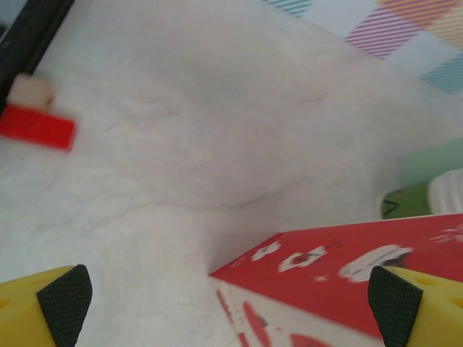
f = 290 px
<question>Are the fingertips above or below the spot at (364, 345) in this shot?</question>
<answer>above</answer>
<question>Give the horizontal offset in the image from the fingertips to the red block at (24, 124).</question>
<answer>20.2 cm to the left</answer>
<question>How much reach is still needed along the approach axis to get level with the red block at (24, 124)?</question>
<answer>around 20.6 cm</answer>
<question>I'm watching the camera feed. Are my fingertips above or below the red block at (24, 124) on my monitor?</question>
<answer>below</answer>
